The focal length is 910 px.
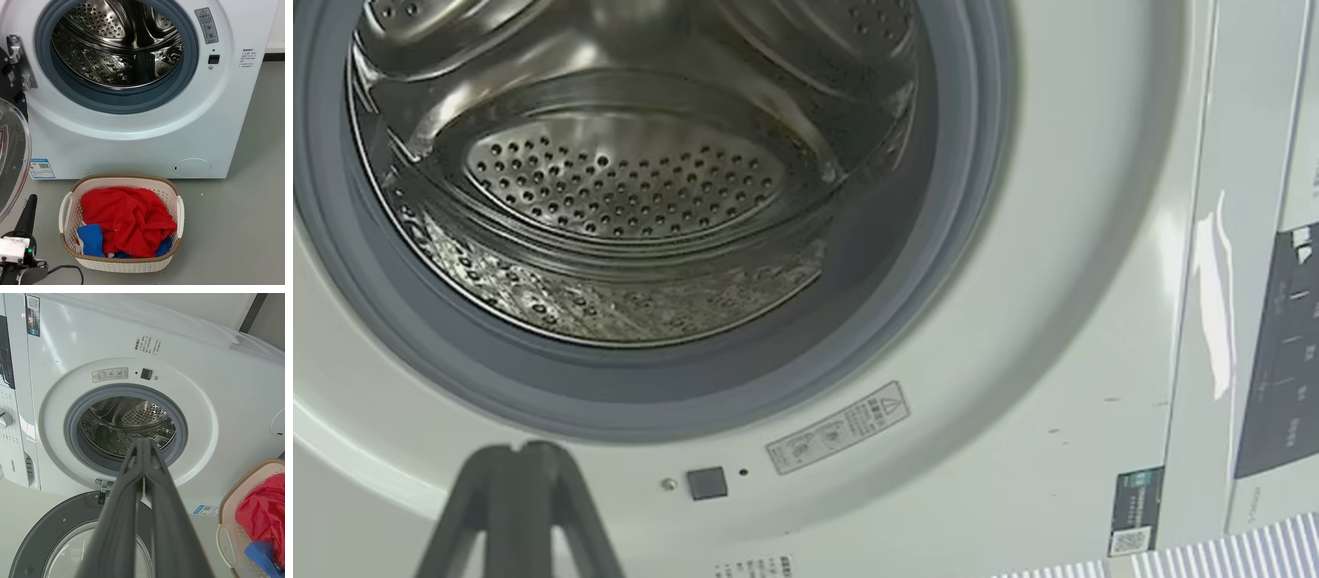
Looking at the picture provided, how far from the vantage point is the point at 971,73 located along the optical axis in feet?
1.433

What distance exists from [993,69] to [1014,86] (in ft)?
0.054

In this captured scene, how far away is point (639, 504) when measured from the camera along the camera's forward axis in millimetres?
553

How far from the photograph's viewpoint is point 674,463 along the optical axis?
21.44 inches

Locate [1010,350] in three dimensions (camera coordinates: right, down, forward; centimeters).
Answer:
(10.3, 3.4, 52.4)

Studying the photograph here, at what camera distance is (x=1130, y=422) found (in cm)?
54.5

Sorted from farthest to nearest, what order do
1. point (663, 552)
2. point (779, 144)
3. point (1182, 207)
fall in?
point (779, 144) → point (663, 552) → point (1182, 207)

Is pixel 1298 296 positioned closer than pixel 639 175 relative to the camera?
Yes

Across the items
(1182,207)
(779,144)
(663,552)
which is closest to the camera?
(1182,207)

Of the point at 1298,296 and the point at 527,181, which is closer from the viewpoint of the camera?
the point at 1298,296

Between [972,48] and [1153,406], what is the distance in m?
0.226

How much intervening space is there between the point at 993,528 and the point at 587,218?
17.37 inches

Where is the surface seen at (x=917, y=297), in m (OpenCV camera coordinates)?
(0.054, 0.006, 0.506)

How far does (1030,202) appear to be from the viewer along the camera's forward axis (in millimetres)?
482

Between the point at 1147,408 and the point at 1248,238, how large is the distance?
0.099 metres

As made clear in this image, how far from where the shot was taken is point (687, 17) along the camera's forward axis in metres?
0.783

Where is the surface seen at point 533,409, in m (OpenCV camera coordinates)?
(-0.156, 0.068, 0.510)

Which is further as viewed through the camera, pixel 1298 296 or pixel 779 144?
pixel 779 144

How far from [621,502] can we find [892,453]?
16.3 cm

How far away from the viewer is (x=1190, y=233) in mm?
490

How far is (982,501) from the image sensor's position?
0.559 meters

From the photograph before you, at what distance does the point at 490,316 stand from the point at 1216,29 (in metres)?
0.374

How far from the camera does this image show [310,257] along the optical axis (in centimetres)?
44.3
